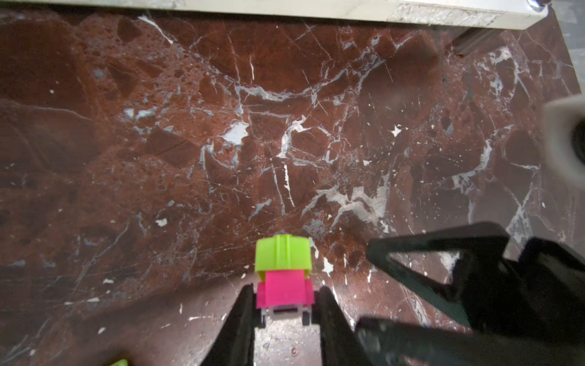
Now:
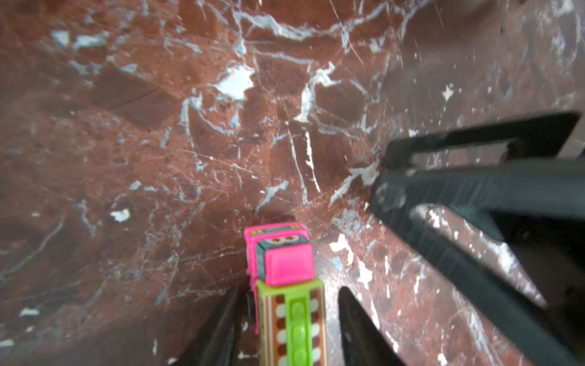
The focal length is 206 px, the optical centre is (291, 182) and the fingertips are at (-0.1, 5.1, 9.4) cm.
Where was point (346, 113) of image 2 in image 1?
[314, 150]
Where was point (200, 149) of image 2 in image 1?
[212, 179]
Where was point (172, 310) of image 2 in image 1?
[192, 285]
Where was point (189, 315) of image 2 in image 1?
[203, 289]
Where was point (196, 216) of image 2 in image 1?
[208, 223]
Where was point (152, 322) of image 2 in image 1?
[180, 292]
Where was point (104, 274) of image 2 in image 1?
[151, 259]
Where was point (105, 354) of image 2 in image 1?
[150, 310]
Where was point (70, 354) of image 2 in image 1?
[131, 309]
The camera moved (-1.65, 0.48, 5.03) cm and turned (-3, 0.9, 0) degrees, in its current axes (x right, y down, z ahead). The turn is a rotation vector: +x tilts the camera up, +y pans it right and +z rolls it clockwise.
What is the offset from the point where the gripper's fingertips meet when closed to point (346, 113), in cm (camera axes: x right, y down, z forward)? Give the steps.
Same point in image 1: (314, 150)
Lens distortion: small
With the camera's turn undone = (314, 150) rotated by (3, -0.9, 0) degrees = (311, 139)
Shift in x = 311 − 346 = -35 px
Pixels from centre = 311 − 291 = 20 px
Depth = (focal length × move right − pixels from centre × move ahead) / shift = (206 × (-1.65) − 20 × 5.03) / (-35) = (-339.9 − 100.6) / (-35) = -440.5 / (-35) = 12.6 cm
Right of the camera ≈ 3.4 cm
Down from the camera ≈ -4.0 cm
Offset = (right, down, depth) − fingertips = (3.4, -4.0, 12.6) − (-0.1, 5.1, 9.4) = (3.5, -9.1, 3.2) cm
Would closing now pinch that exact spot? no
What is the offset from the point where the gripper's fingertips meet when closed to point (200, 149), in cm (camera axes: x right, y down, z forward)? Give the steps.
Same point in image 1: (212, 179)
Lens distortion: small, but non-square pixels can throw off triangulation
Depth by eye ≈ 9.9 cm
Right of the camera = (x − centre x) × depth / focal length = (200 − 291) × 9.9 / 206 = -4.4 cm
Down from the camera = (y − centre y) × depth / focal length = (149 − 182) × 9.9 / 206 = -1.6 cm
Offset = (right, down, depth) − fingertips = (-4.4, -1.6, 9.9) − (-0.1, 5.1, 9.4) = (-4.3, -6.7, 0.5) cm
Would closing now pinch that exact spot? no
